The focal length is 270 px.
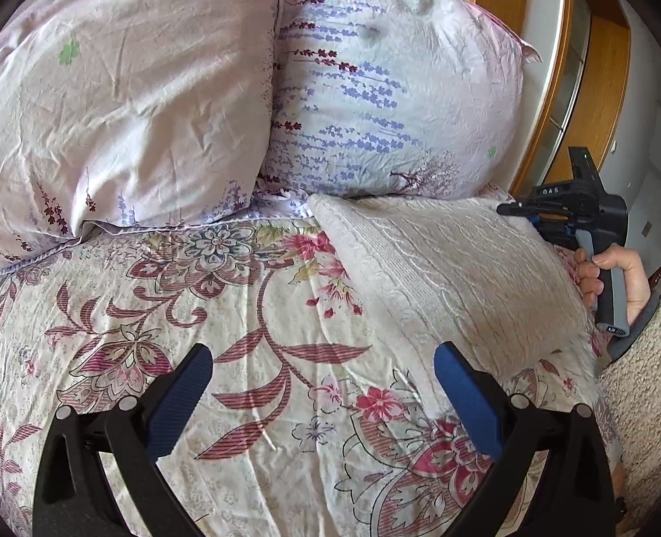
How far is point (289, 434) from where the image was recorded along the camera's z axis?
5.12 inches

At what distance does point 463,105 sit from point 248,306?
0.332 metres

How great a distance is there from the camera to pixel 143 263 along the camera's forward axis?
0.655 feet

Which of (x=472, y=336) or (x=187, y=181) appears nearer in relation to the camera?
(x=472, y=336)

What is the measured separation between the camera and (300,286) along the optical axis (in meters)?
0.218

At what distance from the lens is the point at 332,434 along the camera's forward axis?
0.135 meters

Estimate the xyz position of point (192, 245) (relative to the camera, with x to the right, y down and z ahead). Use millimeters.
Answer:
(-130, -22, 230)

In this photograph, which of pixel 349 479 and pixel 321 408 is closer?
pixel 349 479

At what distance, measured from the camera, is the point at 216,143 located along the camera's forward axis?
0.201 meters

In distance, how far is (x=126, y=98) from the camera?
0.133 m

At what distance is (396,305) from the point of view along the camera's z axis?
0.541 feet

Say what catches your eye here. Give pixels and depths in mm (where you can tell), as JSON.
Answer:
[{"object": "cream ribbed knit garment", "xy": [448, 274], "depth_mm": 184}, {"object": "wooden headboard", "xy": [545, 116]}, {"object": "fleecy sleeve", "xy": [641, 379]}, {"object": "floral quilt", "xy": [220, 336], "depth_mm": 170}]

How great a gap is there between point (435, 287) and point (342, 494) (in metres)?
0.142

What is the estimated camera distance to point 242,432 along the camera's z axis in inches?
4.92

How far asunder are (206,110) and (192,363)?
0.652 ft

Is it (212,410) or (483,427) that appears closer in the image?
(483,427)

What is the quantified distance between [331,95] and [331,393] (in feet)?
0.884

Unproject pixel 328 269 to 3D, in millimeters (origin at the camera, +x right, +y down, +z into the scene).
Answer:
(-2, 1, 239)
